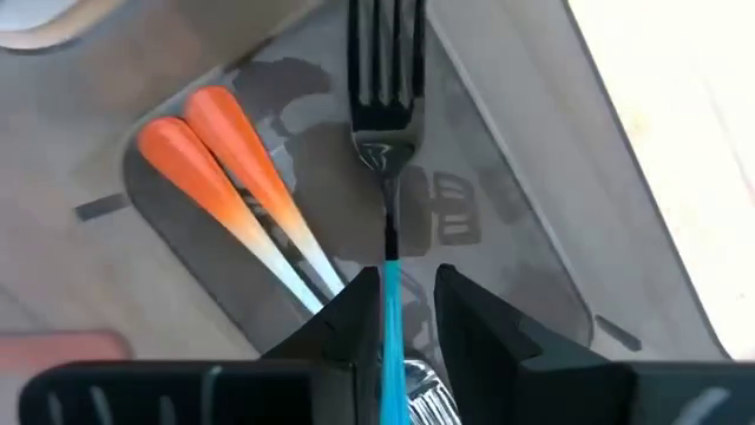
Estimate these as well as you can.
Query: Should the operator aim the camera further left or right to push the orange-and-white handle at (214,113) out of the frame sooner?
Result: Right.
Query: Which side edge, left or right, would the orange-and-white handle leave the frame through if it took the longest horizontal path out?
Result: Right.
